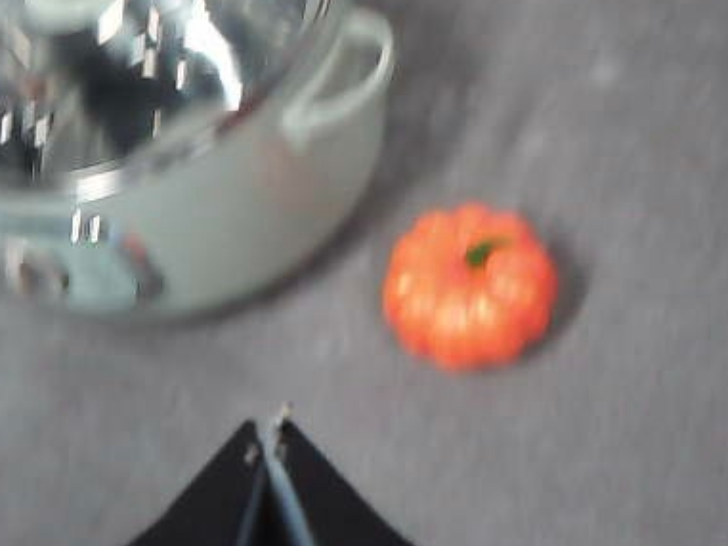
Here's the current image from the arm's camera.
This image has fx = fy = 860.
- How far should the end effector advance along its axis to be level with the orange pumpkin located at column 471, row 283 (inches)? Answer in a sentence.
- Projected onto the approach axis, the distance from the fingertips to the orange pumpkin located at column 471, row 283 comes to 10.2 in.
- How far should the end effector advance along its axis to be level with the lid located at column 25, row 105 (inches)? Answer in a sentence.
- Projected onto the approach axis, the distance from the fingertips to the lid located at column 25, row 105 comes to 16.4 in.
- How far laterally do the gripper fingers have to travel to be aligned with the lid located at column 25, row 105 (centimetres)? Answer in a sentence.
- Measured left/right from the fingertips, the lid located at column 25, row 105 sits 14.7 cm left.
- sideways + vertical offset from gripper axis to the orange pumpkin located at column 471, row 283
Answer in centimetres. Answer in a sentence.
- It's 9.6 cm right and 7.6 cm down in the gripper's frame.
